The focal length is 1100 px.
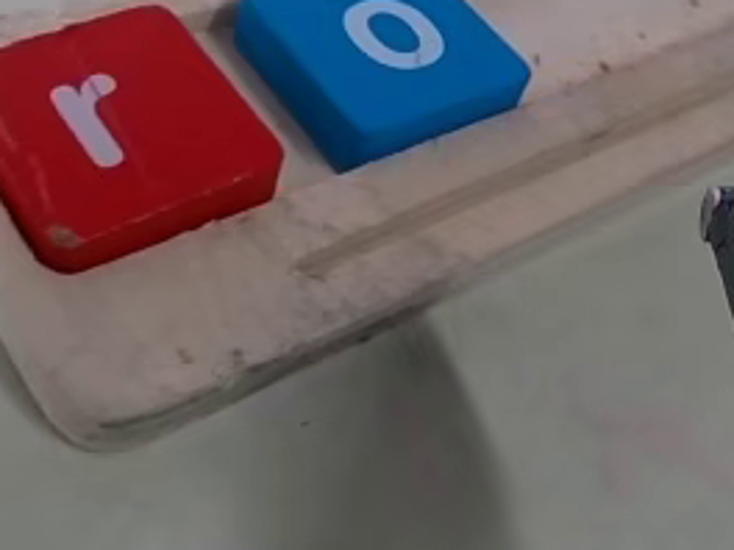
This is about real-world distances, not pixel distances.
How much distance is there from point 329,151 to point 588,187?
0.033m

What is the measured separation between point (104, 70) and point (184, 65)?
1.0 centimetres

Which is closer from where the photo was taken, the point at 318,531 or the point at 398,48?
the point at 318,531

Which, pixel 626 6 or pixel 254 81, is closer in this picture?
pixel 254 81

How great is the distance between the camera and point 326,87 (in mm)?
136

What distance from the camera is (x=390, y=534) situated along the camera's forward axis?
111 millimetres

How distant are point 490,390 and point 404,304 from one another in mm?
13

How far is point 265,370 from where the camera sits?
114 mm

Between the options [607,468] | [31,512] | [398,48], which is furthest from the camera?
[398,48]

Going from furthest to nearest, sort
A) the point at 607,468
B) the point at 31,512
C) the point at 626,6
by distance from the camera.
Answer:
1. the point at 626,6
2. the point at 607,468
3. the point at 31,512

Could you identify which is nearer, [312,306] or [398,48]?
[312,306]

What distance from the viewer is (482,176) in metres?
0.137

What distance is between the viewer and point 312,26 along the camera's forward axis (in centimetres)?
14.2

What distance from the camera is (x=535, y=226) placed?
0.135 meters

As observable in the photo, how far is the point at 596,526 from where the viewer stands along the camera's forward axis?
0.118 m

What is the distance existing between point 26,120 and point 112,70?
0.013 metres

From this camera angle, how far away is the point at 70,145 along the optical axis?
11.9 cm

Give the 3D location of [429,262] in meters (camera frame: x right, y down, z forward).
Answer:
(0.007, -0.002, 0.127)

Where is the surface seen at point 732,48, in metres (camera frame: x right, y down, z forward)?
(0.055, -0.035, 0.171)

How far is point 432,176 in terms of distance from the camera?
0.444 ft

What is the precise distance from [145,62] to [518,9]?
0.062 m

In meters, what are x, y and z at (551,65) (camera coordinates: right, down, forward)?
(0.026, -0.030, 0.157)
